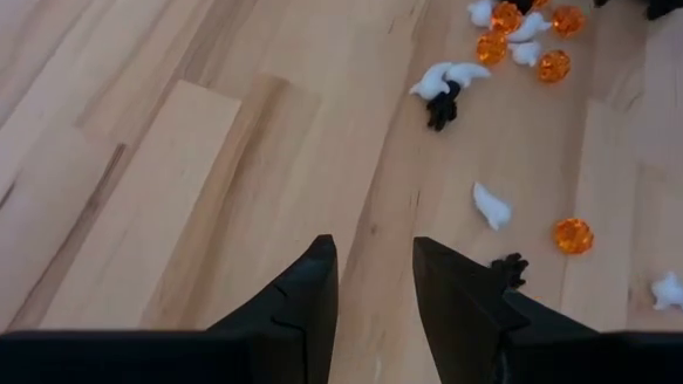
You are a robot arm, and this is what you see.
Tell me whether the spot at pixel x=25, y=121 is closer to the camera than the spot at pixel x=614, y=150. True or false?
true

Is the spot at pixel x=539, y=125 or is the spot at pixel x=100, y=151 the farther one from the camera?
the spot at pixel x=539, y=125

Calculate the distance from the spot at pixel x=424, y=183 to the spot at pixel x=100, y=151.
193 millimeters

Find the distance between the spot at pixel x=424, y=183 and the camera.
242 millimeters

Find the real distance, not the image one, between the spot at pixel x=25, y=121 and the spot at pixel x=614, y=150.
383 millimeters

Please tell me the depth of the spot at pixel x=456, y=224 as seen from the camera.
238 millimeters

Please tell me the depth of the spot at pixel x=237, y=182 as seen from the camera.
224 millimeters

